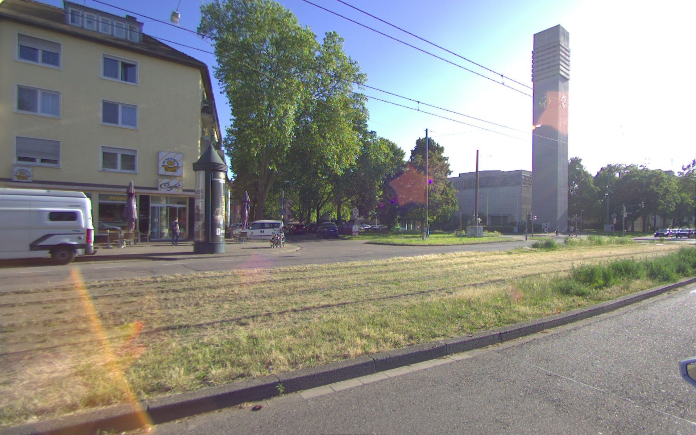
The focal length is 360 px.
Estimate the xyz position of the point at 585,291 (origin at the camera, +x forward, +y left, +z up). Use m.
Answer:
(6.81, -4.47, -1.31)

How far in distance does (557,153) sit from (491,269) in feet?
242

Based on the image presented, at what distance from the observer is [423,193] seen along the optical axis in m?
41.1

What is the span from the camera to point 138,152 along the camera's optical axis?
24016mm

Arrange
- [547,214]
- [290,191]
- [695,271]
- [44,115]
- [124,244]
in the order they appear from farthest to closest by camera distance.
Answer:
1. [547,214]
2. [290,191]
3. [44,115]
4. [124,244]
5. [695,271]

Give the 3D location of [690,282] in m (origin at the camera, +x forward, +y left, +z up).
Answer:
(8.86, -8.44, -1.48)

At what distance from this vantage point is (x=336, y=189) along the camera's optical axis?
4619 cm

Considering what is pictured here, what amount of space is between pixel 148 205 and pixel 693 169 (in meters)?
75.6

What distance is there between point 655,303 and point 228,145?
60.9m

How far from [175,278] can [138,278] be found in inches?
29.6

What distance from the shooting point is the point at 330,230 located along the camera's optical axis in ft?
121

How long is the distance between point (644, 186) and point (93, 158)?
97878 mm

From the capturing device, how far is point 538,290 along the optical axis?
6857 millimetres

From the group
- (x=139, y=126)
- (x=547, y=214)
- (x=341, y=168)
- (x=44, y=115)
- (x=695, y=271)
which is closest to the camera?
(x=695, y=271)

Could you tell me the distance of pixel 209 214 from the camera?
17.8 m

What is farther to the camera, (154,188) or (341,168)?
(341,168)

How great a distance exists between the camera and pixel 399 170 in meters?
64.3

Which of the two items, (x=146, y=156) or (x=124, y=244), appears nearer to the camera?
(x=124, y=244)

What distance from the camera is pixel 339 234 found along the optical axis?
3671 centimetres

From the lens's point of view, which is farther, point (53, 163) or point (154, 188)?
point (154, 188)

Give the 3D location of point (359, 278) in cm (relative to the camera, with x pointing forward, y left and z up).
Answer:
(809, -19, -127)

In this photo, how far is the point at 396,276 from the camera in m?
8.43

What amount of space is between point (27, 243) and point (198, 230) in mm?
6329
